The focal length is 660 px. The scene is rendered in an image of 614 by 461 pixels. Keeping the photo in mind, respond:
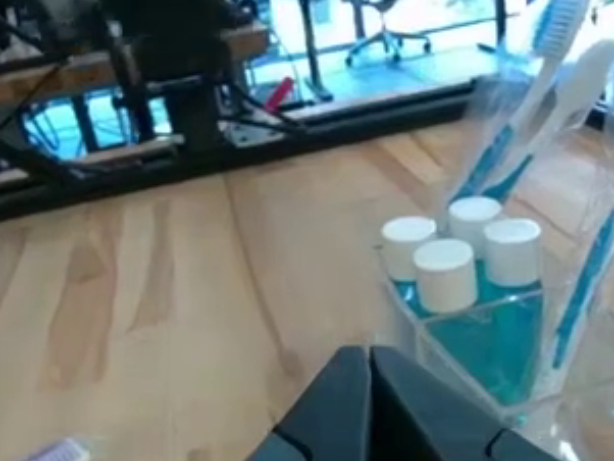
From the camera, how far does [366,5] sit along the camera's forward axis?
4295mm

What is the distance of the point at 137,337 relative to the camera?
1.374ft

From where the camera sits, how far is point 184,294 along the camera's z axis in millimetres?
460

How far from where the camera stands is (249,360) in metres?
0.379

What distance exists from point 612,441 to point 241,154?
47.5 cm

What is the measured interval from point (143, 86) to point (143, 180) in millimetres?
91

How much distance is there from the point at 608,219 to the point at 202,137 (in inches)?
19.74

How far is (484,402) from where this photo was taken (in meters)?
0.231

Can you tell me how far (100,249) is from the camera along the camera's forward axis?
55.2 centimetres

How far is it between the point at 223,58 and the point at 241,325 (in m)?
0.349

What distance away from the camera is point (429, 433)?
0.242ft

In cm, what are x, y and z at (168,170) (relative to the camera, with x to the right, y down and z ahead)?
(-13.8, -5.9, 66.8)

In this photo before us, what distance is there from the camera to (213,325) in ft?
1.370

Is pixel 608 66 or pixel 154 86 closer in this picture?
pixel 608 66

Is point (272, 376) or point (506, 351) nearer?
point (506, 351)

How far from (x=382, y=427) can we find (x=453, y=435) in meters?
0.019

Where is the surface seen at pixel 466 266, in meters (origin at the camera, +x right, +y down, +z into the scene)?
(0.059, 0.013, 0.247)

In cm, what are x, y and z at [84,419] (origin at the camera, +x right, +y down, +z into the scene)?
(-11.9, 10.1, 35.2)

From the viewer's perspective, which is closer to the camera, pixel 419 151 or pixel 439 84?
pixel 419 151

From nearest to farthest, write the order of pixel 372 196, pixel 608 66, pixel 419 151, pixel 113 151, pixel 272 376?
pixel 608 66 < pixel 272 376 < pixel 372 196 < pixel 419 151 < pixel 113 151

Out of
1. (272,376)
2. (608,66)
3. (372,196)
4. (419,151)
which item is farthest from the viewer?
(419,151)

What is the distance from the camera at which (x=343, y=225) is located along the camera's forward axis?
521 millimetres

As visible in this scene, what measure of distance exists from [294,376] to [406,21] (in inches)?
169.24
